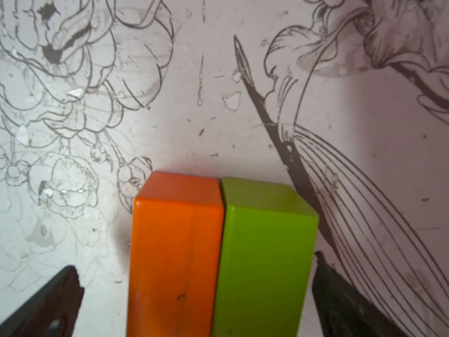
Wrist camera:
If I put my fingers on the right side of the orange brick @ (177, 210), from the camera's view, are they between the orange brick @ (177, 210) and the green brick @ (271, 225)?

Yes

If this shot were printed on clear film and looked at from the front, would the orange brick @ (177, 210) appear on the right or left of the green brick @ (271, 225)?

Left

